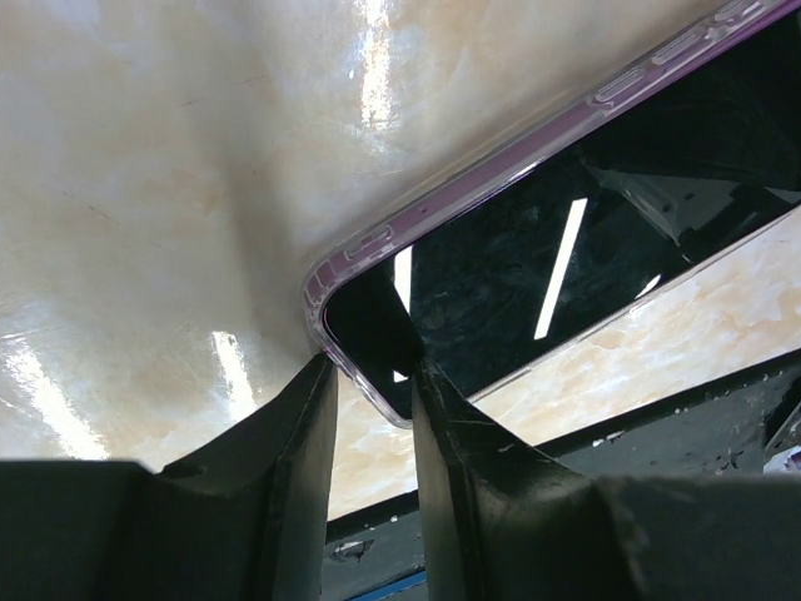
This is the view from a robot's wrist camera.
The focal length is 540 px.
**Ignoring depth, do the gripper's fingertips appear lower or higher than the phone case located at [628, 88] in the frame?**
Lower.

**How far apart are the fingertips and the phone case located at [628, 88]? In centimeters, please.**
Approximately 9.3 centimeters.

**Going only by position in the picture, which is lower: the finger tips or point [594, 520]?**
Point [594, 520].

